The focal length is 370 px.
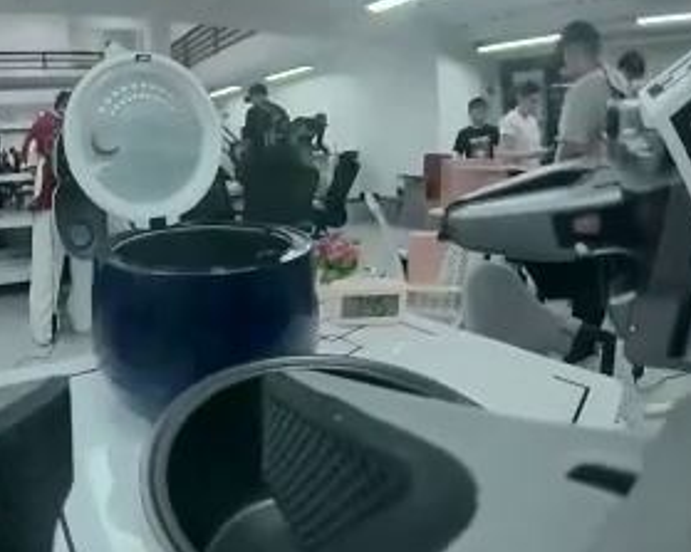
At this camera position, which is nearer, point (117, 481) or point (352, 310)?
point (117, 481)

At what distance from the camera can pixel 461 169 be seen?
7.442ft

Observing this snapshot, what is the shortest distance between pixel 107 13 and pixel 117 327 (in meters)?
3.677

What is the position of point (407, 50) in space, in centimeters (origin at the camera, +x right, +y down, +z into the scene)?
(106.8, -299.7, 492.6)

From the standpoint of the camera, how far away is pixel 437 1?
158.28 inches

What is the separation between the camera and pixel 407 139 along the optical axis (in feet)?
17.441

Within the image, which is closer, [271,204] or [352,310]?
[352,310]

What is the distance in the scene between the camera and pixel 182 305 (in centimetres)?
34.9

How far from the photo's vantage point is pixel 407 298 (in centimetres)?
162.0

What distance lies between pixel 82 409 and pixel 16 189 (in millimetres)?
3364

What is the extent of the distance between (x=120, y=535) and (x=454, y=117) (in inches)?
231.81

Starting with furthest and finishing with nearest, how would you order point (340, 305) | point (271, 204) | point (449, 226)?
point (271, 204), point (340, 305), point (449, 226)

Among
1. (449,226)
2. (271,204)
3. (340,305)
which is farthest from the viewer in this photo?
(271,204)

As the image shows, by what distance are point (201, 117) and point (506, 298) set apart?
3.168ft

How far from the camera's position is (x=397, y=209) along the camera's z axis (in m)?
5.545

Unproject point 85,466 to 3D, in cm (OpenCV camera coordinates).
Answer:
(-24.9, 22.3, 32.4)

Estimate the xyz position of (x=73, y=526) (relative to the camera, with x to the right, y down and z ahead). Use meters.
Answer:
(-0.213, 0.248, 0.259)

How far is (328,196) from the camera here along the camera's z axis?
4.011m

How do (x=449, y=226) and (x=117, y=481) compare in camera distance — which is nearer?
(x=449, y=226)

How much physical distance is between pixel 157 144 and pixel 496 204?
18.76 inches

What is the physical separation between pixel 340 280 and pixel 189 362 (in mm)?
419

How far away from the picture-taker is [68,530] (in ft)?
0.829

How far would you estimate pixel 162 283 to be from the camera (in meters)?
0.339
